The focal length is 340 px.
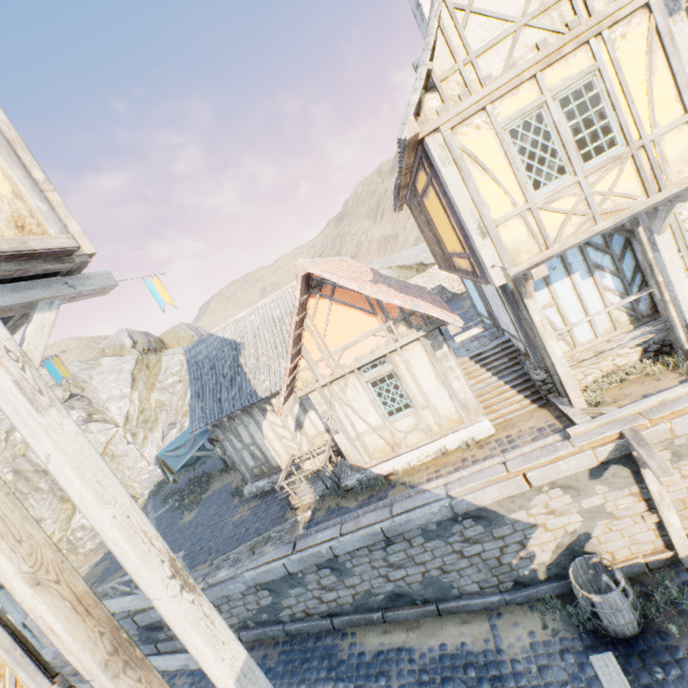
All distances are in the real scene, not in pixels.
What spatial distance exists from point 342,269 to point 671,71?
289 inches

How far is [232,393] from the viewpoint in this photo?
1295 cm

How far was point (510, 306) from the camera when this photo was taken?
28.7 ft

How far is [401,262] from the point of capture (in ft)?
112

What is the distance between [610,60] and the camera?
5.56 m

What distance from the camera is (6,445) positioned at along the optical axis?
1143 inches

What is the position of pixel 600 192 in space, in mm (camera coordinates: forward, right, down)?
(6027, 4492, -2646)

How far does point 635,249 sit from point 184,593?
33.9 ft

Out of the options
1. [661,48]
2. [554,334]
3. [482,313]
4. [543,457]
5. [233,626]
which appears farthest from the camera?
[482,313]

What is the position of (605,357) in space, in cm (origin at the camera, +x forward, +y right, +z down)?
(870, 662, 34)

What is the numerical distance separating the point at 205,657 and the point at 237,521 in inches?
400

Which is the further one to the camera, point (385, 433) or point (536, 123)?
point (385, 433)

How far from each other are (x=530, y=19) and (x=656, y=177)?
3.33 meters

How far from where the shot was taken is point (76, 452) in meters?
2.90

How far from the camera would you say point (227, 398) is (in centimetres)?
1291

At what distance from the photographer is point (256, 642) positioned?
9.70 meters

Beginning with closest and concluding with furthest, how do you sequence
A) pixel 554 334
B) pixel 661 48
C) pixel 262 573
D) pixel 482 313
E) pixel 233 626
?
pixel 661 48, pixel 554 334, pixel 262 573, pixel 233 626, pixel 482 313

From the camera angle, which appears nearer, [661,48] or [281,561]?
[661,48]

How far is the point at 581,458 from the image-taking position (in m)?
7.16

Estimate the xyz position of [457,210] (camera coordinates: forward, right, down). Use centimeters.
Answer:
(655, 216, -255)

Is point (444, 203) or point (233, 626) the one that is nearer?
point (444, 203)

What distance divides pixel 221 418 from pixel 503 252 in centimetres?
1079

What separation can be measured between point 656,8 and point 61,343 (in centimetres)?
10102
